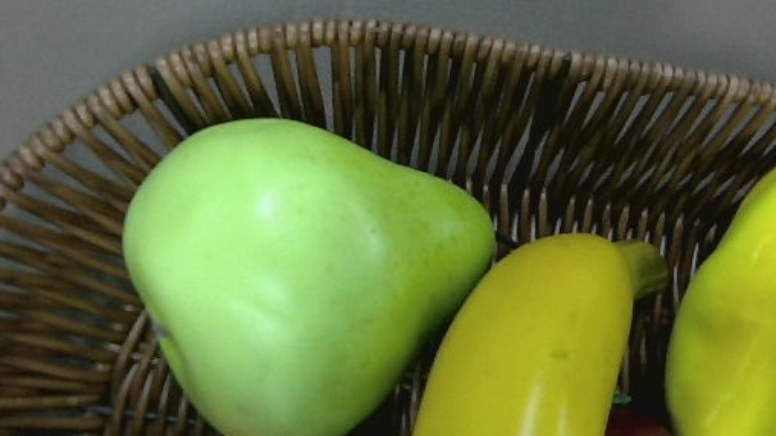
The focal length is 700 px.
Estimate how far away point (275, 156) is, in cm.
15.3
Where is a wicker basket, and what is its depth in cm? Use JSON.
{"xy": [66, 409], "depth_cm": 18.8}
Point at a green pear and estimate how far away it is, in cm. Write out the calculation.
Position in the image: (296, 259)
Edge pixels: (162, 162), (408, 365)
Span in the image = √((408 - 162)² + (365 - 162)²) = 319 px
Real span ≈ 7.3 cm
Distance from the camera = focal length · real span / span in the image = 700 · 7.3 / 319 = 16.0 cm
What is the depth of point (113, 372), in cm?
19.4
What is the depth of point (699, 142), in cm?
19.7
